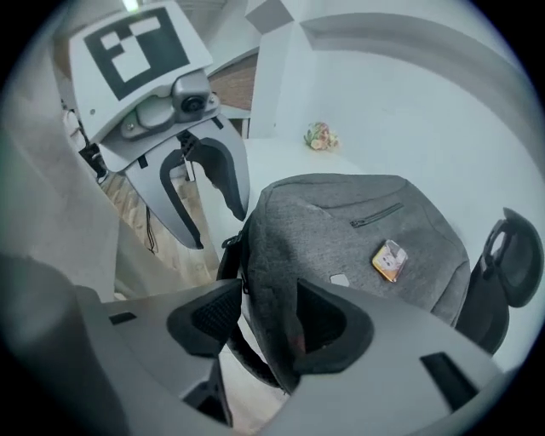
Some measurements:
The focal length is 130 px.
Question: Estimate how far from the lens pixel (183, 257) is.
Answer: 0.866 meters

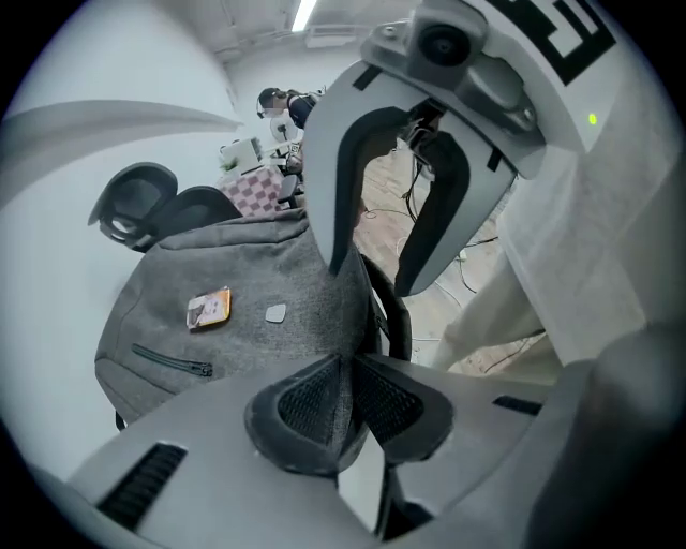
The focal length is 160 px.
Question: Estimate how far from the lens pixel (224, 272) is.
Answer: 0.190 meters

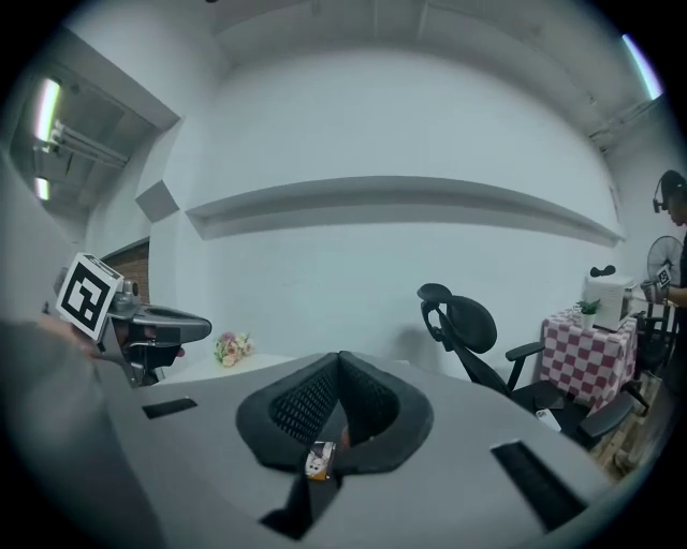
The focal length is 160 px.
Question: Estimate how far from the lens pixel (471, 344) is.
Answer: 0.302 meters

